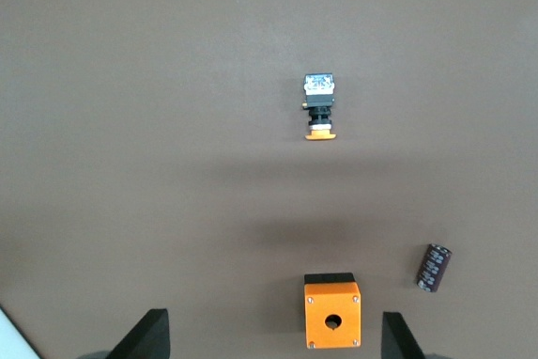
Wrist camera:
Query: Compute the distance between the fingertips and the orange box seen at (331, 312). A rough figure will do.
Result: Approximately 33 cm.
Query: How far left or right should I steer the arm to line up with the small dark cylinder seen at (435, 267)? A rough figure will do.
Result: Right: 20 cm.
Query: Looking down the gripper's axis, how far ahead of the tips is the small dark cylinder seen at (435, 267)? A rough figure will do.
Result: Approximately 33 cm.
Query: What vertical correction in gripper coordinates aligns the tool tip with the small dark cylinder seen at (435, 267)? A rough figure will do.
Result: Down: 9 cm.
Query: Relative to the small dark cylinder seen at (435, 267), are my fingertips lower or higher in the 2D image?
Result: Lower.
